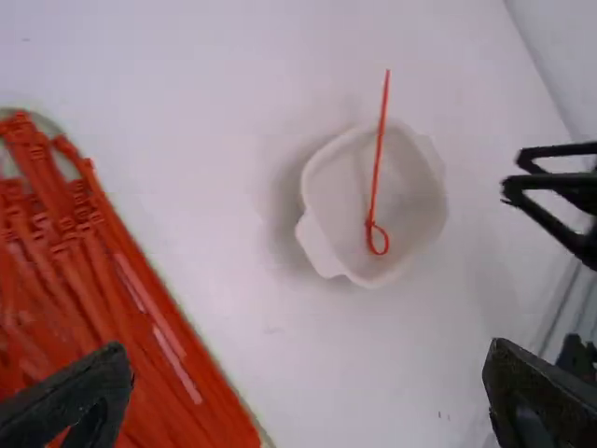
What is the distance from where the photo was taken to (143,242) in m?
0.279

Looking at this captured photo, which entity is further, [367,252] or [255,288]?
[367,252]

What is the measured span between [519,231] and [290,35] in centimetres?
45.9

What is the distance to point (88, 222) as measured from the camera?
245 mm

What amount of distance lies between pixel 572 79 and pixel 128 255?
906mm

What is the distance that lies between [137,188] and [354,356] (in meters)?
0.252

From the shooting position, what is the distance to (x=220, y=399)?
275mm

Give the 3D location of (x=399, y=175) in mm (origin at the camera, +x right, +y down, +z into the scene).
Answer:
(114, -64, 447)

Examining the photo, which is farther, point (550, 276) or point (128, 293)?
point (550, 276)

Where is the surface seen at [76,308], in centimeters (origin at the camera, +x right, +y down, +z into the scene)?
(-14.9, 5.2, 23.3)

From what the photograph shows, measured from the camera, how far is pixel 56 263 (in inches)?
9.11

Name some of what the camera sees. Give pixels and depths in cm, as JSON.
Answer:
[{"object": "bowl", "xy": [410, 191], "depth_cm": 44.9}]

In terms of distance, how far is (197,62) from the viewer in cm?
33.8

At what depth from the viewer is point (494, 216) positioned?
556mm

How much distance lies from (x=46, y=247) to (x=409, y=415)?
14.41 inches

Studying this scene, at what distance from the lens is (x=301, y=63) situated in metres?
0.408

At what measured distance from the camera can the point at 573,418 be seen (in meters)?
0.064

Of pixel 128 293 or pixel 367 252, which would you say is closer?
pixel 128 293
